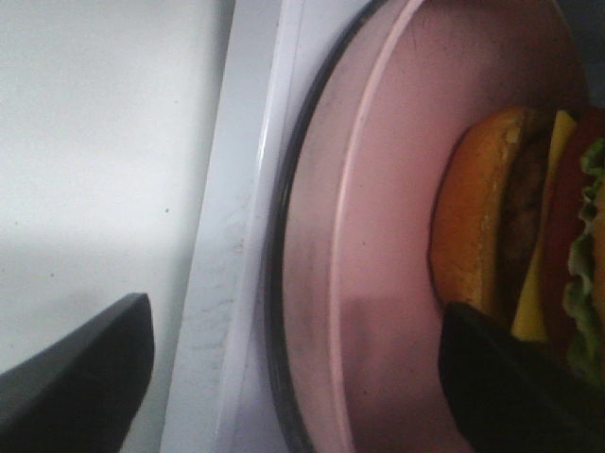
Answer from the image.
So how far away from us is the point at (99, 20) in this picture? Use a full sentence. The distance from the camera to the point at (99, 20) comes out to 15.3 cm.
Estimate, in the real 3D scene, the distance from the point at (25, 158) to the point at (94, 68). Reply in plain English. Straight-line distance, the point at (25, 158) to the point at (94, 68): 3.6 cm.
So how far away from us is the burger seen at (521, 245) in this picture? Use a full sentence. The burger seen at (521, 245) lies at roughly 15.8 cm from the camera.
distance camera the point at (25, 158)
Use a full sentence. The distance from the camera to the point at (25, 158) comes out to 14.0 cm.
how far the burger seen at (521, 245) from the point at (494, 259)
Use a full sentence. The actual distance between the burger seen at (521, 245) and the point at (494, 259) is close to 1.1 cm.
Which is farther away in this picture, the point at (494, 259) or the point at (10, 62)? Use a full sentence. Comparing the point at (10, 62) and the point at (494, 259), the more distant object is the point at (494, 259).
